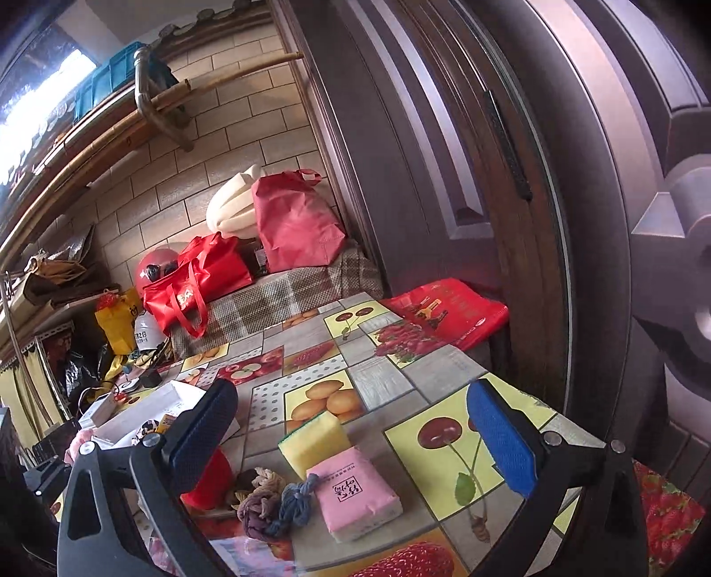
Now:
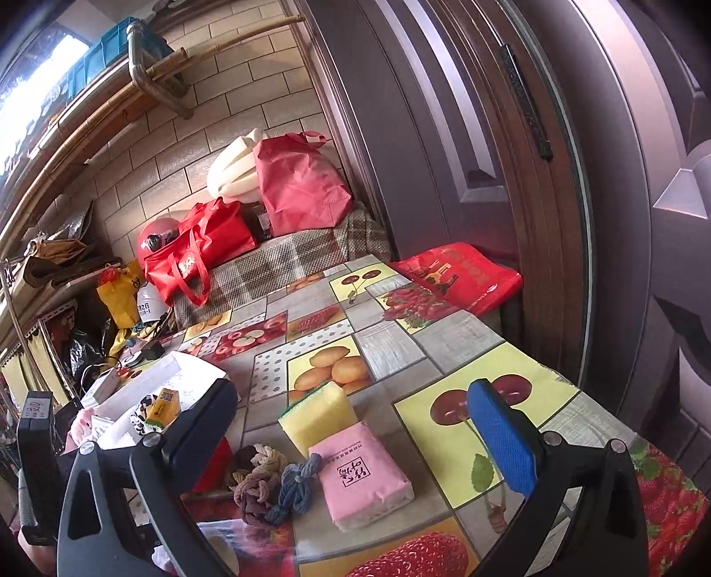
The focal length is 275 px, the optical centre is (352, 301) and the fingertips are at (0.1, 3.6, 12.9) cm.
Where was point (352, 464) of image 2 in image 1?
[346, 482]
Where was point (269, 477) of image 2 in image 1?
[269, 495]
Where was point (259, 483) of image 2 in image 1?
[261, 500]
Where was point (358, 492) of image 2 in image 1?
[351, 505]
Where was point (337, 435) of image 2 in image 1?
[332, 458]
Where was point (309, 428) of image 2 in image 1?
[307, 452]
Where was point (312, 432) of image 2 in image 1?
[309, 456]
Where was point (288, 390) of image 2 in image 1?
[285, 420]
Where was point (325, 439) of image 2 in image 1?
[321, 462]
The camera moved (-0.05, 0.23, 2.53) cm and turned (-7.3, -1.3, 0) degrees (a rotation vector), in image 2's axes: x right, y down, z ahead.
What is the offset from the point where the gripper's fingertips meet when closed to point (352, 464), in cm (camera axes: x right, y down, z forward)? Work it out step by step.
In image 1: (346, 482)
Lens distortion: too large to triangulate
Estimated depth ≈ 15.1 cm
Right of the camera ≈ 0.0 cm
Down from the camera ≈ 10.3 cm
From the fingertips = (right, down, depth) - fingertips = (0.0, 10.3, 15.1) - (0.1, 3.6, 12.9) = (-0.1, 6.7, 2.2) cm
If I closed now, would that point be between the fingertips? no
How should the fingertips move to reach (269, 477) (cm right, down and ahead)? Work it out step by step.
In image 1: (269, 495)
Lens distortion: too large to triangulate
Estimated depth ≈ 16.3 cm
Right of the camera ≈ -6.1 cm
Down from the camera ≈ 12.8 cm
From the fingertips = (right, down, depth) - fingertips = (-6.1, 12.8, 16.3) - (0.1, 3.6, 12.9) = (-6.2, 9.2, 3.4) cm
If I closed now, would that point be between the fingertips? no
